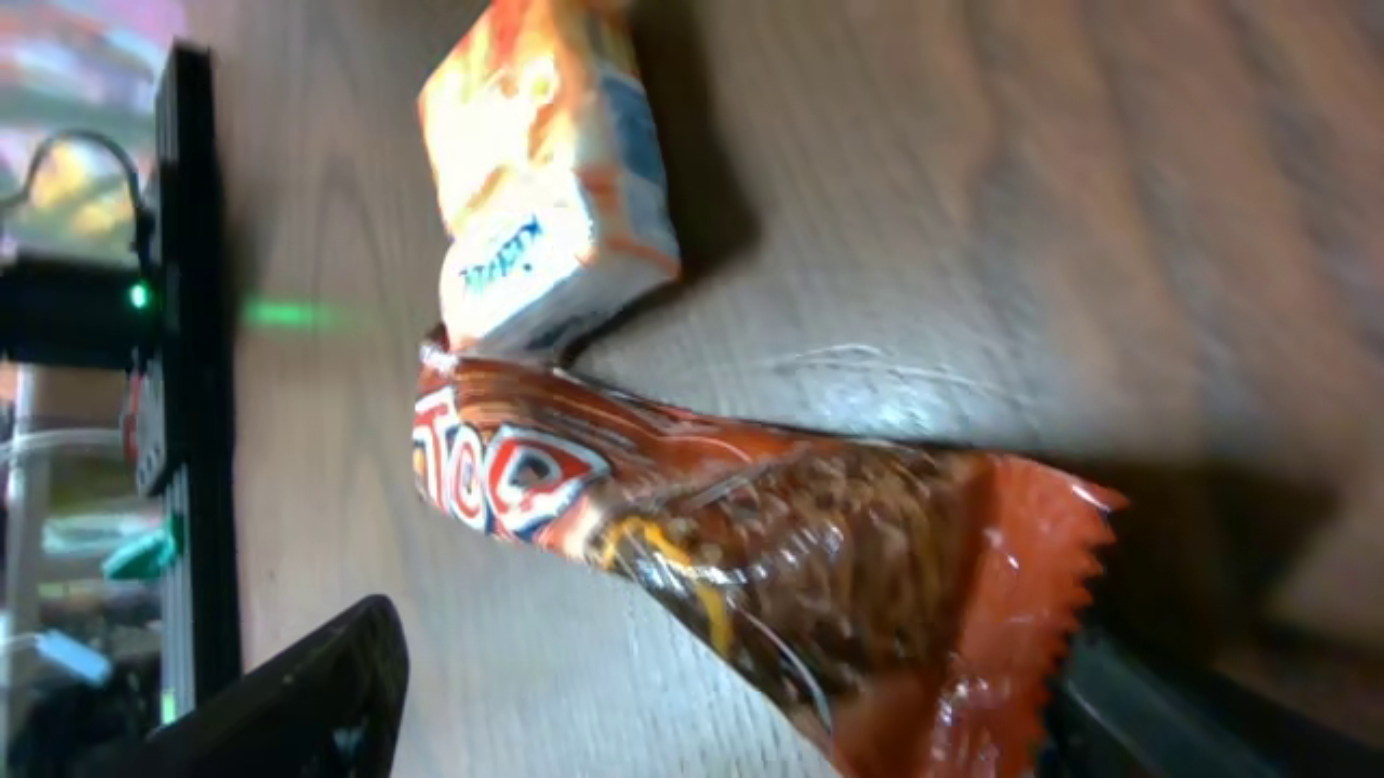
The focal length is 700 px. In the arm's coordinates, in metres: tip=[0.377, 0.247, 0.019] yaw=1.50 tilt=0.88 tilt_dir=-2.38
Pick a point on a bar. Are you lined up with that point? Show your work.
Bar: at (812, 552)
Going straight down, the gripper lands at: (685, 643)
Offset right in the image ~ 0.017 m
Offset up in the image ~ 0.013 m
Image right, in the arm's axes = (cos(yaw), sin(yaw)) = (cos(1.50), sin(1.50)) = (0.071, 0.997)
Image up, in the arm's axes = (-sin(yaw), cos(yaw)) = (-0.997, 0.071)
Move = offset right * image right + offset up * image up = 0.017 * (0.071, 0.997) + 0.013 * (-0.997, 0.071) = (-0.012, 0.018) m
Goal = tip + move = (0.377, 0.247) + (-0.012, 0.018) = (0.365, 0.265) m
Distance to move = sqrt((-0.012)**2 + 0.018**2) = 0.022 m
Lined up (within 0.02 m)? 0.022 >= 0.02, so no
